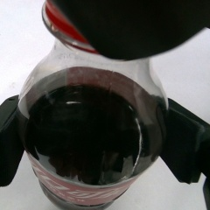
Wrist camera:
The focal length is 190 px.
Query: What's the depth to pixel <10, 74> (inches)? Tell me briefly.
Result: Pixel <10, 74> appears at a camera distance of 10 inches.
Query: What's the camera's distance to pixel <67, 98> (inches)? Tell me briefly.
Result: Seen from the camera, pixel <67, 98> lies at a depth of 3 inches.
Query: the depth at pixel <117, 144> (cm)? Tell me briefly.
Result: In this image, the depth of pixel <117, 144> is roughly 7 centimetres.
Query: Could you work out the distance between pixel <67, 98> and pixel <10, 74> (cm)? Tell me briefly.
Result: Straight-line distance, pixel <67, 98> to pixel <10, 74>: 23 centimetres.
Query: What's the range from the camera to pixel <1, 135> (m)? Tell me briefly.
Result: The distance between the lens and pixel <1, 135> is 0.07 metres.
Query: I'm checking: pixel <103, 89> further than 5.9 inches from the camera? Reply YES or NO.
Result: NO.
